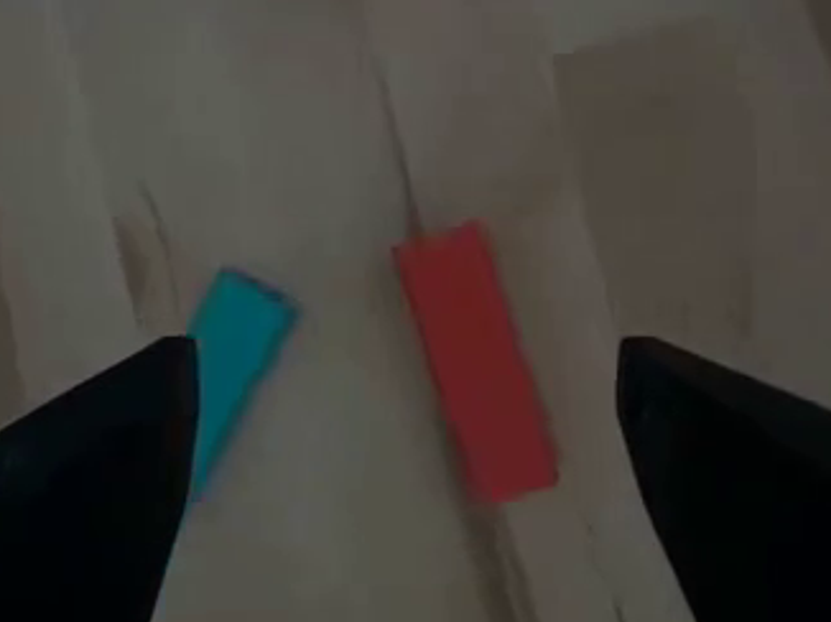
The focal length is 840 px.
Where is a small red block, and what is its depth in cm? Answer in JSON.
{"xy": [444, 263], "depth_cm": 23.0}
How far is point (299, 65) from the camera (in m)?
0.246
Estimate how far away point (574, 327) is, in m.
0.236
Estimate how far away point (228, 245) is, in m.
0.253
